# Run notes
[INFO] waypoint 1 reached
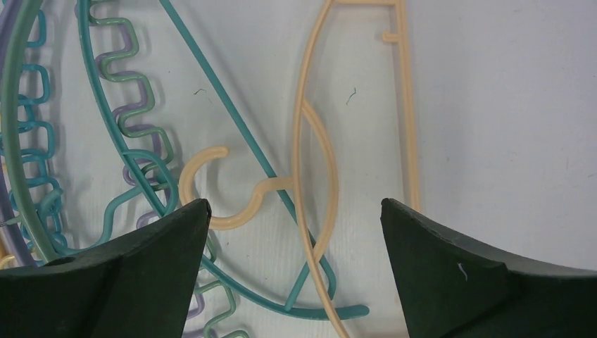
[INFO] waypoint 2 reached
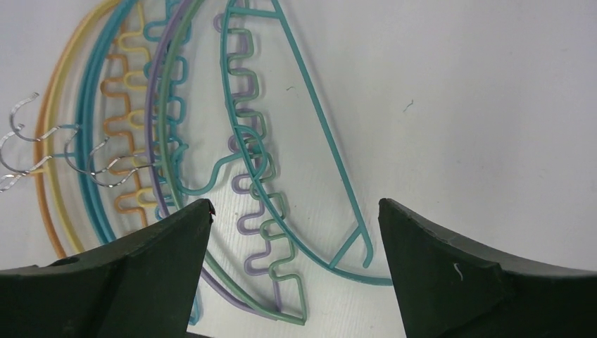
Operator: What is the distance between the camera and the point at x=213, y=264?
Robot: About 34.8 cm from the camera.
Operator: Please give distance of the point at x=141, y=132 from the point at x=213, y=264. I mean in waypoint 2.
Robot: I'd say 18.0 cm.
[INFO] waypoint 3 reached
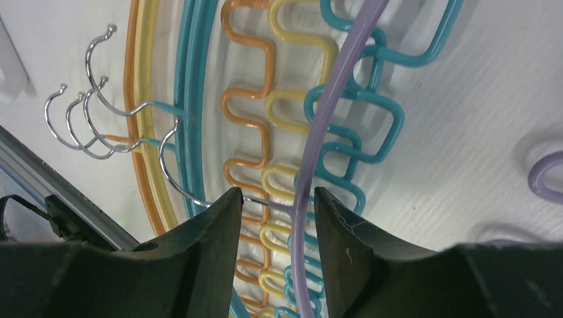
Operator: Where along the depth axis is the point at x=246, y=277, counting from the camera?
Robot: Roughly 24.3 cm.
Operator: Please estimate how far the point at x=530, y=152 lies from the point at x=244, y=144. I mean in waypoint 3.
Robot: About 14.3 cm.
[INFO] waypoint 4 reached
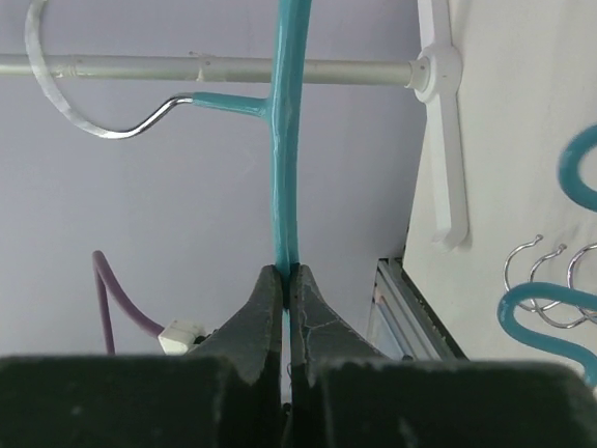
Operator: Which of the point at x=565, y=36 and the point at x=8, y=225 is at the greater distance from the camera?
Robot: The more distant is the point at x=8, y=225.
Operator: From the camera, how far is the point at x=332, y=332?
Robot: It's 8.8 cm away.
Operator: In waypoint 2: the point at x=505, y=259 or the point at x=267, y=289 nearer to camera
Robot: The point at x=505, y=259 is in front.
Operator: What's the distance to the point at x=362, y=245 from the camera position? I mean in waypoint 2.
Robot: Depth: 34.6 cm.
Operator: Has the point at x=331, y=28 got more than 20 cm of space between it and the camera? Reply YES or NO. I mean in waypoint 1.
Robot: YES
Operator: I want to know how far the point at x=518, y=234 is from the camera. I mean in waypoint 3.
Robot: Around 12.8 cm.
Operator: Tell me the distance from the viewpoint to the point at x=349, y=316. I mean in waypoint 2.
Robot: Estimated at 34.7 cm.
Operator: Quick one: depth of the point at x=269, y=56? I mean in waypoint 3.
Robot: That's 15.2 cm.
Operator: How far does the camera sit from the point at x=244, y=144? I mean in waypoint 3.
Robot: Around 18.7 cm.
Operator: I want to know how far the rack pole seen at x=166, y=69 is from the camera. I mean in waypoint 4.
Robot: 41.8 cm from the camera.
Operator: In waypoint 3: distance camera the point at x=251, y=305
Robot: About 25.3 cm.
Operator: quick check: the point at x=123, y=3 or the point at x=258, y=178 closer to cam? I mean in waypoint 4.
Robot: It looks like the point at x=123, y=3 is nearer.
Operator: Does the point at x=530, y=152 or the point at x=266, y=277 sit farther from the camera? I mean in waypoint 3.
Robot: The point at x=266, y=277, I'd say.
